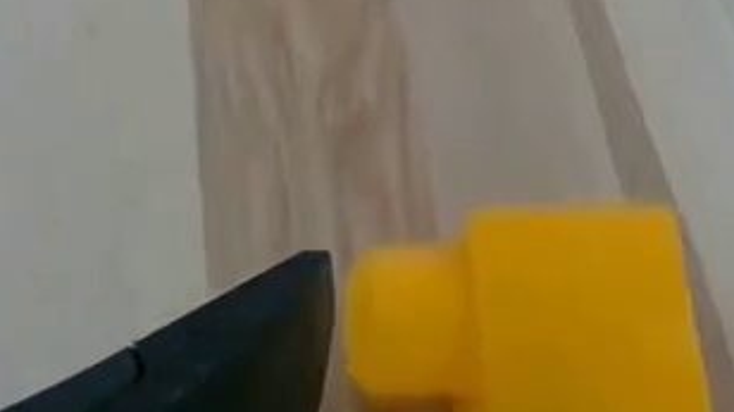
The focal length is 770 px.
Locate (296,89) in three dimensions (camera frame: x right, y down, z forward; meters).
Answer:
(-0.015, -0.026, 0.173)

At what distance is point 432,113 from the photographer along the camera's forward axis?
0.570 ft

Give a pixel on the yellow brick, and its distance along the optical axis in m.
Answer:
(539, 384), 0.116 m

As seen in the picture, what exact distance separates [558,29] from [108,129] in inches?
4.11

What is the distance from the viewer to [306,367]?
0.319ft

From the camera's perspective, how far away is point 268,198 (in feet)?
0.54

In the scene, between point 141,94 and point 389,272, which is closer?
point 389,272

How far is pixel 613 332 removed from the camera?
4.60 inches

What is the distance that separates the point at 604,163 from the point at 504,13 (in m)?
0.04

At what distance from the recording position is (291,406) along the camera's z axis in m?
0.09

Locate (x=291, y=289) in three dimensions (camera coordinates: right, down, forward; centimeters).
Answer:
(-0.8, 1.0, 9.3)

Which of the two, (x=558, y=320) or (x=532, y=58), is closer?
(x=558, y=320)

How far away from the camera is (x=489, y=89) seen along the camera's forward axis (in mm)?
177

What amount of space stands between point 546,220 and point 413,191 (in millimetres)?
47

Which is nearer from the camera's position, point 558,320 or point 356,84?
point 558,320

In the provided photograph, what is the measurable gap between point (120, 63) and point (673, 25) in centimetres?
13.2

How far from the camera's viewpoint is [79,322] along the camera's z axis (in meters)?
0.15

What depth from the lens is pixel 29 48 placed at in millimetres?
172
